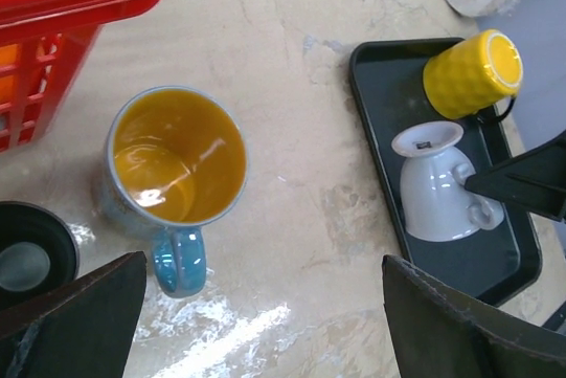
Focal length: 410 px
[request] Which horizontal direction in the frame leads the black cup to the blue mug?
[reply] right
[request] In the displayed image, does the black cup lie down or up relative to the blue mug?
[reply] down
